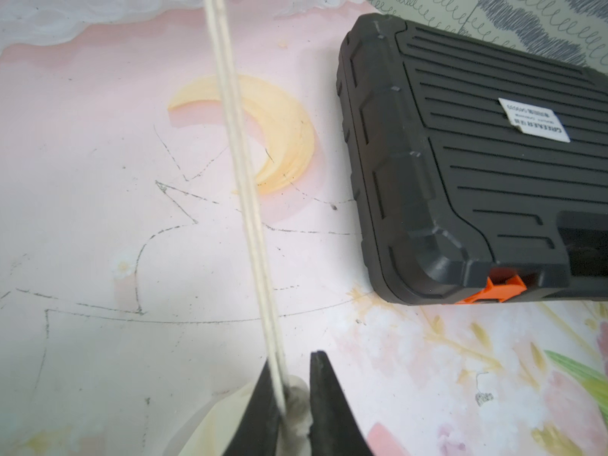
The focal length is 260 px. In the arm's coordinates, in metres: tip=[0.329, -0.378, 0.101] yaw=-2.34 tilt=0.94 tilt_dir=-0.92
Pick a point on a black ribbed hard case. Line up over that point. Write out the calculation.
Black ribbed hard case: pixel (480, 200)
Where the gripper would land: (270, 361)
Gap right in the picture ≈ 0.140 m
Gap up in the picture ≈ 0.097 m
Picture right, in the arm's axes = (cos(yaw), sin(yaw)) = (cos(-2.34), sin(-2.34)) = (-0.696, -0.718)
Picture up, in the arm's axes = (-sin(yaw), cos(yaw)) = (0.718, -0.696)
Move = gap right · picture right + gap up · picture up = 0.140 · (-0.696, -0.718) + 0.097 · (0.718, -0.696) = (-0.028, -0.168) m
Target = tip + move = (0.329, -0.378) + (-0.028, -0.168) = (0.301, -0.546) m
Distance to move = √((-0.028)² + (-0.168)²) = 0.170 m
Lined up before moving (within 0.02 m)? 0.170 ≥ 0.02, so no
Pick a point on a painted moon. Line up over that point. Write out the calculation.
Painted moon: pixel (280, 116)
Where the gripper would land: (270, 361)
Gap right in the picture ≈ 0.002 m
Gap up in the picture ≈ 0.226 m
Picture right, in the arm's axes = (cos(yaw), sin(yaw)) = (cos(-2.34), sin(-2.34)) = (-0.696, -0.718)
Picture up, in the arm's axes = (-sin(yaw), cos(yaw)) = (0.718, -0.696)
Move = gap right · picture right + gap up · picture up = 0.002 · (-0.696, -0.718) + 0.226 · (0.718, -0.696) = (0.161, -0.159) m
Target = tip + move = (0.329, -0.378) + (0.161, -0.159) = (0.490, -0.537) m
Distance to move = √(0.161² + (-0.159)²) = 0.226 m
Lined up before moving (within 0.02 m)? 0.226 ≥ 0.02, so no
